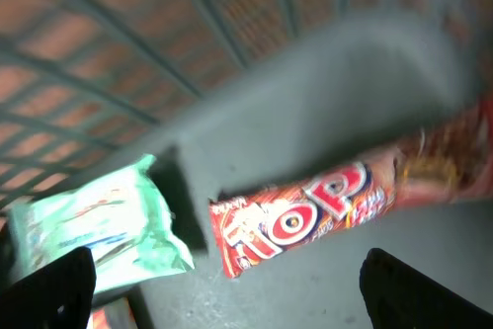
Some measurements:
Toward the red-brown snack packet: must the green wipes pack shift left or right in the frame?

Right

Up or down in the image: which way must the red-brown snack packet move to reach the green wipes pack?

Down

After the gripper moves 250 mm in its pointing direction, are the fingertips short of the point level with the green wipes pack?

No

